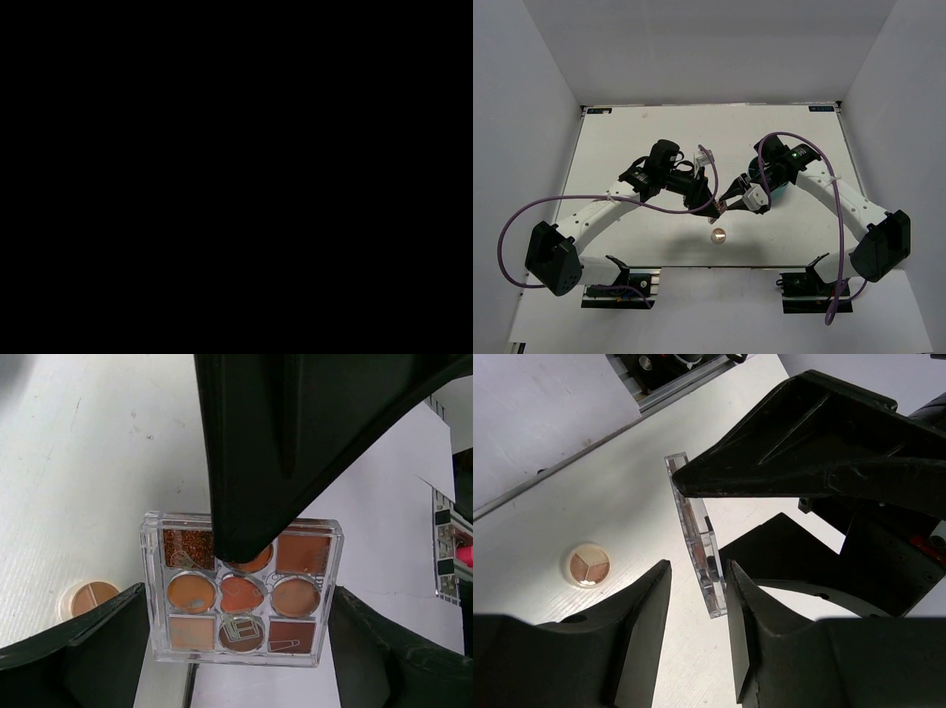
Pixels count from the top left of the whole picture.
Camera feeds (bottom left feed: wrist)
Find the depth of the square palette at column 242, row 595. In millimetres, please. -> The depth is 137mm.
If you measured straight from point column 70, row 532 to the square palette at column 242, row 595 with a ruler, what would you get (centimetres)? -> Straight line: 23.3cm.
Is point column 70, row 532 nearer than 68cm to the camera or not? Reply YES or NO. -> YES
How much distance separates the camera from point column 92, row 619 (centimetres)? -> Roughly 10.4cm.
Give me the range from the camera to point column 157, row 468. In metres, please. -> 0.384m.
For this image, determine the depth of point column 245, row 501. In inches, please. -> Maybe 4.5in.
